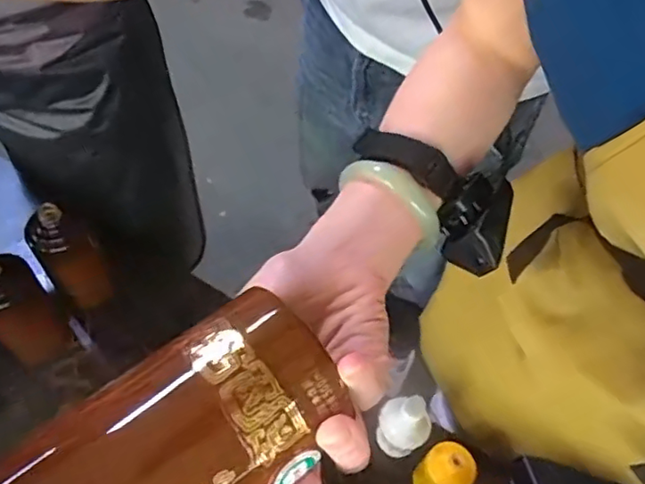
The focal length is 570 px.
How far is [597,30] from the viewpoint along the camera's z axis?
0.856 ft

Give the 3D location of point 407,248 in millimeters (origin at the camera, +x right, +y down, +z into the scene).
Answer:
(52, 4, 357)

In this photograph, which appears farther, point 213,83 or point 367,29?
point 213,83

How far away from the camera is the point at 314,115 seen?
88.6 centimetres

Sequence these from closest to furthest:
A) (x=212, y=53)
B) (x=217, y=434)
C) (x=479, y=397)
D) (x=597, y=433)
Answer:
(x=217, y=434), (x=597, y=433), (x=479, y=397), (x=212, y=53)

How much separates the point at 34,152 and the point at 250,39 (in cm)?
170.3

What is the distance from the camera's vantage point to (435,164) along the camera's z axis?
0.367m

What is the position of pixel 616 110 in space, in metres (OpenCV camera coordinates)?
(0.137, -0.061, 0.271)

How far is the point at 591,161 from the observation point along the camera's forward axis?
1.006 feet

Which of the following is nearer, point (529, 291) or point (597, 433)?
point (529, 291)

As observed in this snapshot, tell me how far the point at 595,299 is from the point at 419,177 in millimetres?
220

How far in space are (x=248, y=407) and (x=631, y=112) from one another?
212 mm

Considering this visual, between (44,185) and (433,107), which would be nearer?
(433,107)

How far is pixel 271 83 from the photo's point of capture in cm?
240.7

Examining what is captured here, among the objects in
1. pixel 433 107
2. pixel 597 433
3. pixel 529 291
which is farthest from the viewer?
pixel 597 433

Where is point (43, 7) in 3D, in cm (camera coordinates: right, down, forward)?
(-29.6, -24.8, 57.5)

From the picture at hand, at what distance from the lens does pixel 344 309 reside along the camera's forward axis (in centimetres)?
31.1

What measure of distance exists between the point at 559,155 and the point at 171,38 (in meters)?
1.891

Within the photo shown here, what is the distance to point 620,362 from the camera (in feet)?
1.563

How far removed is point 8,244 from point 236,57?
1615 millimetres

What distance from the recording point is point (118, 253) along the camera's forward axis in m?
0.889

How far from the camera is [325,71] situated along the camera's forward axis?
780 millimetres

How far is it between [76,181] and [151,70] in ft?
0.642
